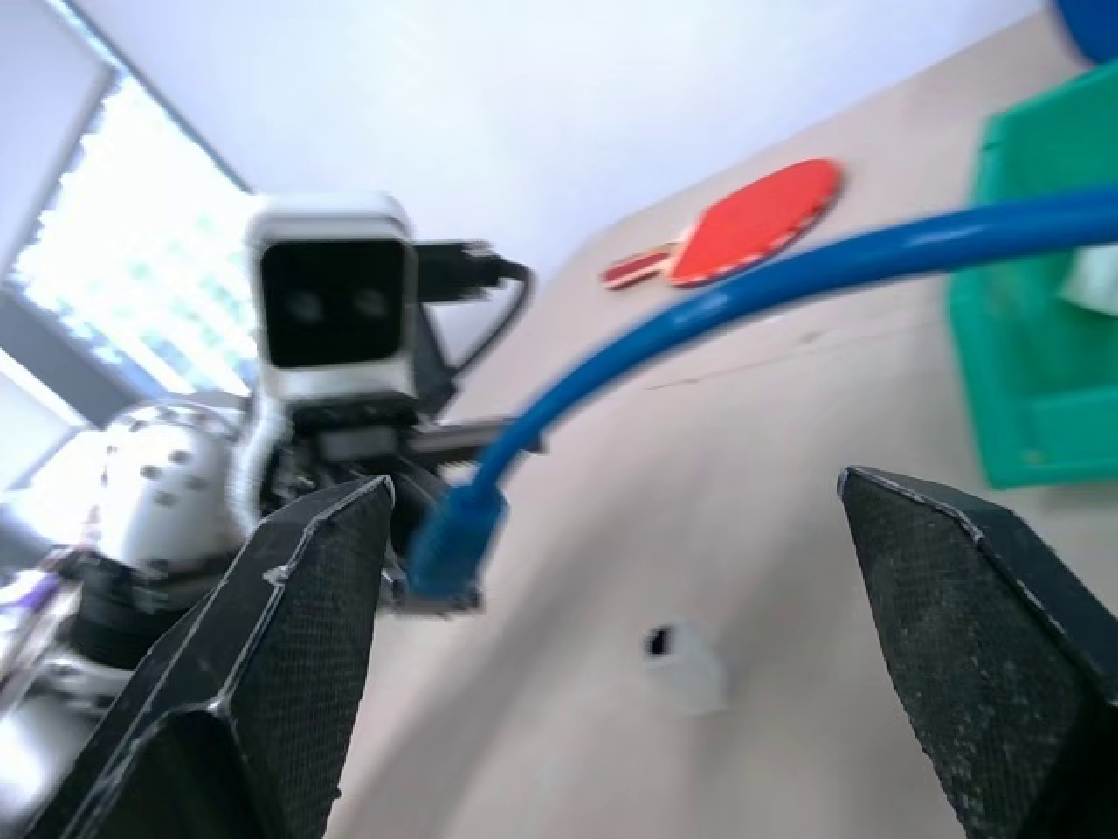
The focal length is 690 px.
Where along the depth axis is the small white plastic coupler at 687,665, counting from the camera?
I'd estimate 23.7 centimetres.
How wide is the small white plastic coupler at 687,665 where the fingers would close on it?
2.2 centimetres, roughly.
